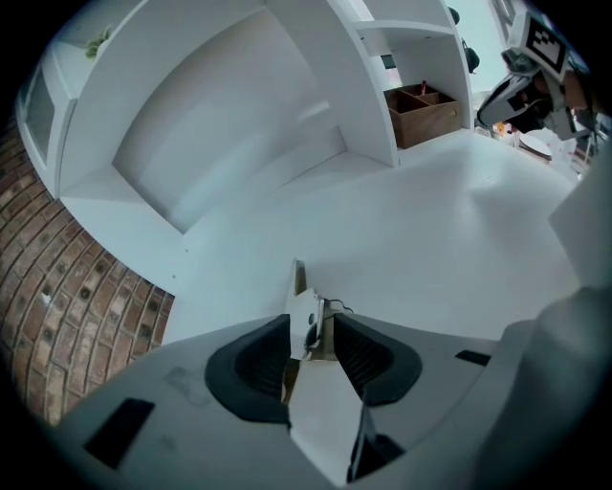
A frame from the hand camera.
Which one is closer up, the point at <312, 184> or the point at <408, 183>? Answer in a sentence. Between the point at <312, 184> and the point at <408, 183>, the lens is nearest to the point at <408, 183>.
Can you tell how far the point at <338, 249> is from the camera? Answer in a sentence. The distance between the lens and the point at <338, 249> is 17.6 centimetres.
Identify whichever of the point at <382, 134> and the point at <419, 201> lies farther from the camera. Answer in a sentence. Comparing the point at <419, 201> and the point at <382, 134>, the more distant object is the point at <382, 134>.
